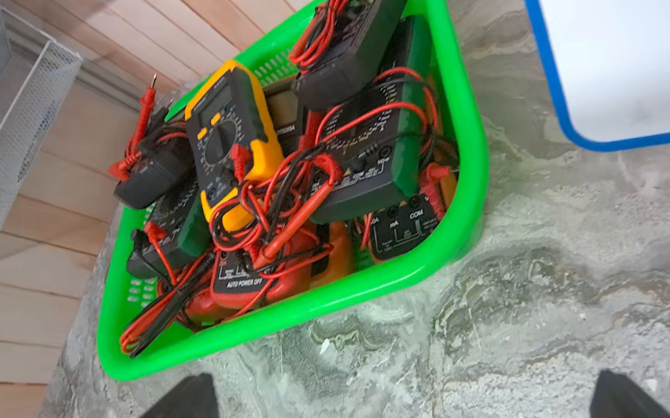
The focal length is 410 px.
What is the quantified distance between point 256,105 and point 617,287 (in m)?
0.294

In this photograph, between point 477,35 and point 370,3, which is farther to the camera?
point 477,35

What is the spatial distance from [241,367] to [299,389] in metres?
0.081

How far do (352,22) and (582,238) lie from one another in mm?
222

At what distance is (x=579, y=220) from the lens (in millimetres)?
260

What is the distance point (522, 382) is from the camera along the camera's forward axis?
25.8cm

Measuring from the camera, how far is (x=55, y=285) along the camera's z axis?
73.3 centimetres

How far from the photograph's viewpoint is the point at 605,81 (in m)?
0.170

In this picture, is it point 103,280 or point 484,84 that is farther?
point 103,280

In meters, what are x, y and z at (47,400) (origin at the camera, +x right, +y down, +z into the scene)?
(-0.378, 0.237, 0.659)

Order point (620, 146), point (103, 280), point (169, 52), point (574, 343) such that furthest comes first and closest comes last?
point (169, 52) → point (103, 280) → point (574, 343) → point (620, 146)

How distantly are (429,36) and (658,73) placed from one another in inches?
7.43

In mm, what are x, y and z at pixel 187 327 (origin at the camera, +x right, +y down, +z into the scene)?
(-127, 97, 410)

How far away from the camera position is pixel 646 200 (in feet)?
0.771

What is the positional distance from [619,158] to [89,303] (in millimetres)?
702

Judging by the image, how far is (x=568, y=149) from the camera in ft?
0.911

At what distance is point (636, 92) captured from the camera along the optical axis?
16.5cm

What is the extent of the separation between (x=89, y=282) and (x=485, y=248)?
2.030 ft

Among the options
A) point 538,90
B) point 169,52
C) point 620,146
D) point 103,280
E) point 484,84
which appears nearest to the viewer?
point 620,146

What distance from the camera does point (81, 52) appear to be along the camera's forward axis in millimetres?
763

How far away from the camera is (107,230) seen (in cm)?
78.2

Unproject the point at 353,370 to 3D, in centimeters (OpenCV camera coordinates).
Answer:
(1.8, 12.0, 34.7)

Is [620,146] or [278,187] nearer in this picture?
[620,146]
